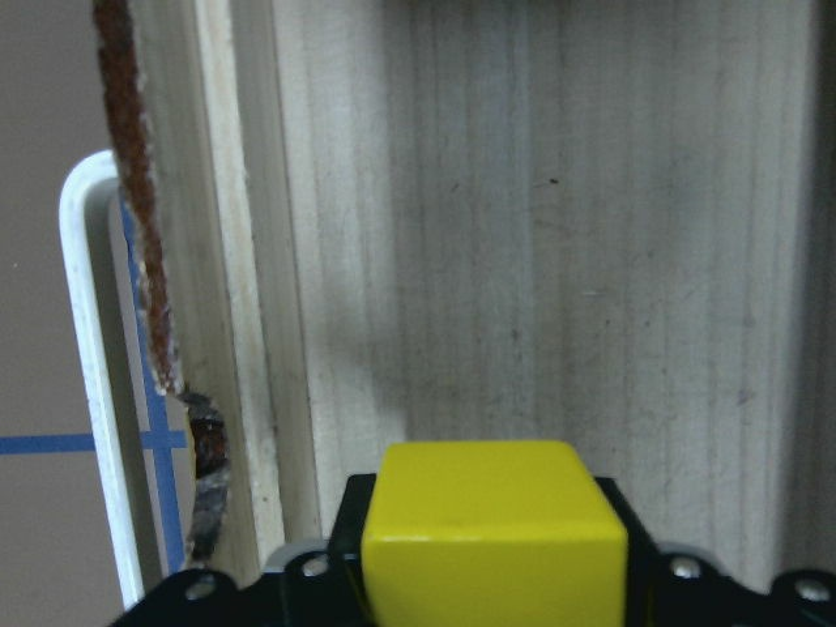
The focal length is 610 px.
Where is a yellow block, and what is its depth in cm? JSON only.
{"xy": [489, 534], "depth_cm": 11.9}
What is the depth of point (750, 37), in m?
0.179
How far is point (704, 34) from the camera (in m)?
0.179
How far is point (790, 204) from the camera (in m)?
0.187
